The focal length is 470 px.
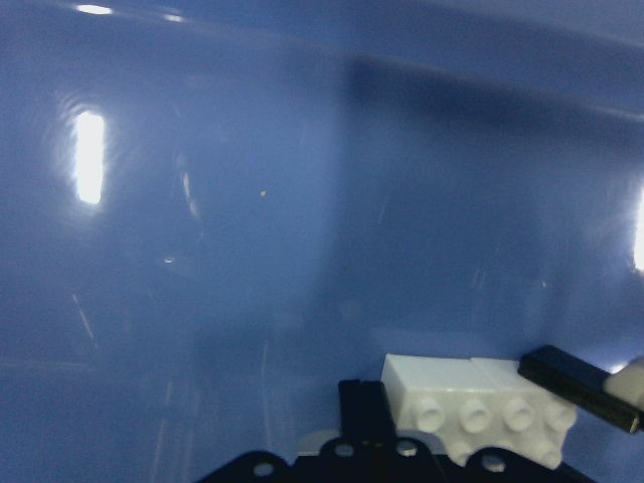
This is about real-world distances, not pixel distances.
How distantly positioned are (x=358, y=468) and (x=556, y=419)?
8.3cm

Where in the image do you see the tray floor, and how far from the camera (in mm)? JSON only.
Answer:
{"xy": [253, 251], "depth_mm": 141}

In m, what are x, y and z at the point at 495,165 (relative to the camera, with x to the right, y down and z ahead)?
(0.054, -0.025, 0.148)

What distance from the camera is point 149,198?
5.17 inches

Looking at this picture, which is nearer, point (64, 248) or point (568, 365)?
point (64, 248)

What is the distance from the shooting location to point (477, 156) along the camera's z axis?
0.478ft

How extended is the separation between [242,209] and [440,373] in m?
0.082

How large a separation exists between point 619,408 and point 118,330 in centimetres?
15.0

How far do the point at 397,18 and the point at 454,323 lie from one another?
0.099 metres

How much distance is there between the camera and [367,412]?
134 millimetres

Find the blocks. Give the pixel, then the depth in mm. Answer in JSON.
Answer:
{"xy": [472, 409], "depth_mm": 143}

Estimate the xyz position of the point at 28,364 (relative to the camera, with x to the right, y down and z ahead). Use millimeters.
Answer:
(-88, 36, 138)

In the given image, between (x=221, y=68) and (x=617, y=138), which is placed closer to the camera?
(x=221, y=68)

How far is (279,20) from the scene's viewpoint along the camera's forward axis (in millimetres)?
122

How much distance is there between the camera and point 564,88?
14.3 cm

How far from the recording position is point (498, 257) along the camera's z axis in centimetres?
15.8

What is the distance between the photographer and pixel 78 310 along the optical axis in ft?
0.447

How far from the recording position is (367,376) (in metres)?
0.162
